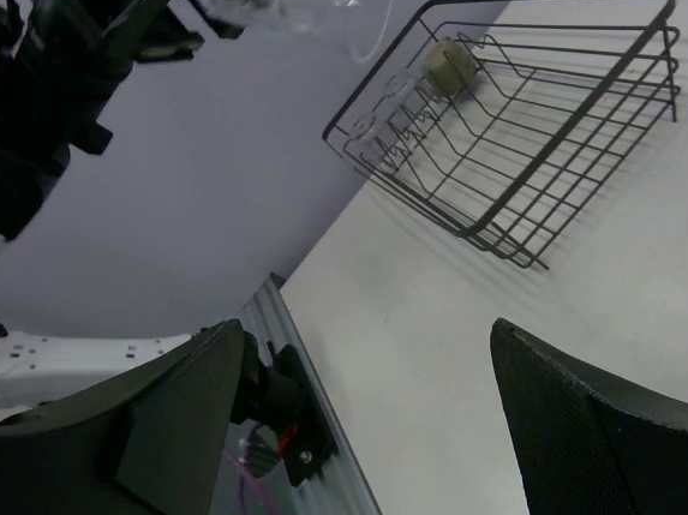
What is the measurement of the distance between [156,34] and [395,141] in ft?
1.494

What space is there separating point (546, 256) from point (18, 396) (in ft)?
1.743

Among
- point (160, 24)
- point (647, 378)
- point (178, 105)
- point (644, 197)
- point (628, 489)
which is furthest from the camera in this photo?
point (178, 105)

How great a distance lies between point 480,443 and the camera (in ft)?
1.292

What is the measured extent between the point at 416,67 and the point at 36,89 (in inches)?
22.08

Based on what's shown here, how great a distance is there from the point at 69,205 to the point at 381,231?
443 mm

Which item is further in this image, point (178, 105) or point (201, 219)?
point (201, 219)

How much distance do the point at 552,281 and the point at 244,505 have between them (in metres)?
0.452

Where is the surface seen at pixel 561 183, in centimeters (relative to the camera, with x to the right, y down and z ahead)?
(22.2, -7.6, 47.0)

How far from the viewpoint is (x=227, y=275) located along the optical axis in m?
0.810

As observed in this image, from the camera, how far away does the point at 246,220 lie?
0.779 m

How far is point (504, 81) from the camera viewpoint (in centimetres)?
62.8

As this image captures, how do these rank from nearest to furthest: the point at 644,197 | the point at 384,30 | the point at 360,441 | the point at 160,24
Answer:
1. the point at 160,24
2. the point at 644,197
3. the point at 360,441
4. the point at 384,30

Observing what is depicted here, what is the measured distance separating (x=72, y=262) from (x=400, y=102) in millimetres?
536

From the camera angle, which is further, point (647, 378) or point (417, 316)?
point (417, 316)

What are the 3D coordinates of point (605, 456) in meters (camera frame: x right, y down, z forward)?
(0.043, 0.032, 0.074)

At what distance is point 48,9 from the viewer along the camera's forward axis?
26.2cm

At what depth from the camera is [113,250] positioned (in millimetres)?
730

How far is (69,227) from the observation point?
696 mm

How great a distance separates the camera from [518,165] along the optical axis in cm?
52.6

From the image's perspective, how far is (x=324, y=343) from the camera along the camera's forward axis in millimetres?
633

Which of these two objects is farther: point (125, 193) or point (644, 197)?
point (125, 193)

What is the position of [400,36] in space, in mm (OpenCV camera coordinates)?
(81, -315, 671)
